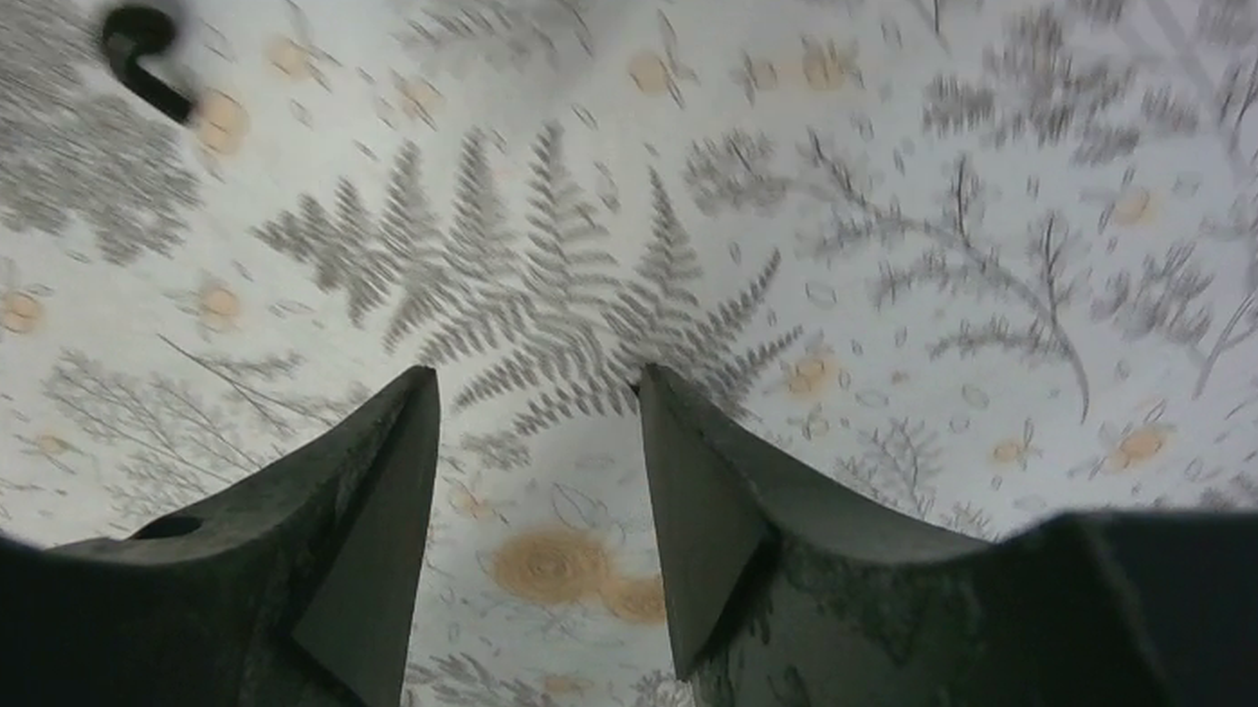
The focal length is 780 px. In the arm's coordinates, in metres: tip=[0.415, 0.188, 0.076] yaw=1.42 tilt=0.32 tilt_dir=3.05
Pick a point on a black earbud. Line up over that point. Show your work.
Black earbud: at (139, 31)
Where the gripper would land: (546, 211)
Error right in the image ~ -0.094 m
Error up in the image ~ 0.051 m
Image right, in the arm's axes = (cos(yaw), sin(yaw)) = (cos(1.42), sin(1.42)) = (0.150, 0.989)
Image up, in the arm's axes = (-sin(yaw), cos(yaw)) = (-0.989, 0.150)
Move = error right * image right + error up * image up = -0.094 * (0.150, 0.989) + 0.051 * (-0.989, 0.150) = (-0.065, -0.085) m
Goal = tip + move = (0.415, 0.188) + (-0.065, -0.085) = (0.350, 0.103) m
Length of the move = sqrt((-0.065)**2 + (-0.085)**2) = 0.107 m
Lined up to begin with (within 0.02 m)? 0.107 >= 0.02, so no
